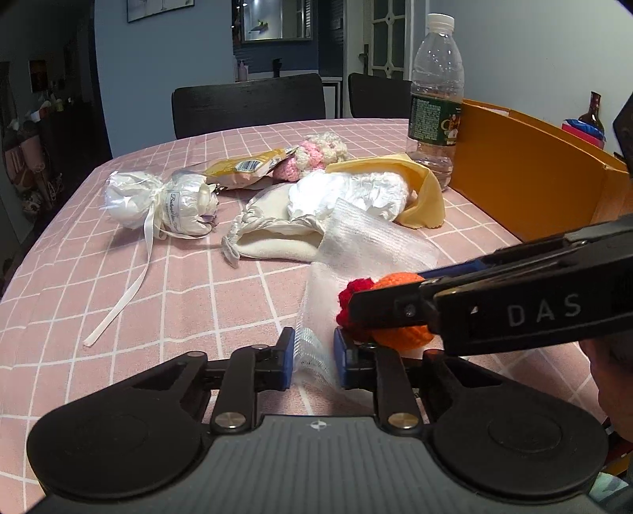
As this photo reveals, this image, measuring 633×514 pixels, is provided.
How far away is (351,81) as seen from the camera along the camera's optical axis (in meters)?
0.802

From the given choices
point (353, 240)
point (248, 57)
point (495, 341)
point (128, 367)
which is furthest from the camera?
point (248, 57)

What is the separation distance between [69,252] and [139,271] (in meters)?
0.135

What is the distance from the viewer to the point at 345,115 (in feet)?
6.810

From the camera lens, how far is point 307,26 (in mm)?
1969

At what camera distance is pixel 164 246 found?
25.6 cm

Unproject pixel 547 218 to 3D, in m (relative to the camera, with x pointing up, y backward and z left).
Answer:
(0.043, -0.223, -0.224)

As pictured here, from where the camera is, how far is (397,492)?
0.135 ft

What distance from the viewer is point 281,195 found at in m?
0.313

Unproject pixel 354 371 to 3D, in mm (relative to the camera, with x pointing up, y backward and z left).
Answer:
(-37, -97, -13)

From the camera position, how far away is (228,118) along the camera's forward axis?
0.687m

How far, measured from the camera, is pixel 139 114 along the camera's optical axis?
59.52 inches

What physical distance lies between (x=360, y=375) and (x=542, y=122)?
524mm

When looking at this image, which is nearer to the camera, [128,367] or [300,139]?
[128,367]

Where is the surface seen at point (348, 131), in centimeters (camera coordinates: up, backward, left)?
(28.2, -59.3, -6.6)

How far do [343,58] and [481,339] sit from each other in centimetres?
231.0

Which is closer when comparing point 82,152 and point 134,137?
point 134,137

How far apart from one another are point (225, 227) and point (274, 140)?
327mm

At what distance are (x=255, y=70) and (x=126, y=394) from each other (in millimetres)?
2671

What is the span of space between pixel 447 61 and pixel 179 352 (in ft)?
1.221

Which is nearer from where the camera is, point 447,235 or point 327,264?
point 327,264

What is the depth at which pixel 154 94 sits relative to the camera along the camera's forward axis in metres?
1.473

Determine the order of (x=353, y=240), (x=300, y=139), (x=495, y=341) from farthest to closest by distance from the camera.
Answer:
(x=300, y=139), (x=353, y=240), (x=495, y=341)
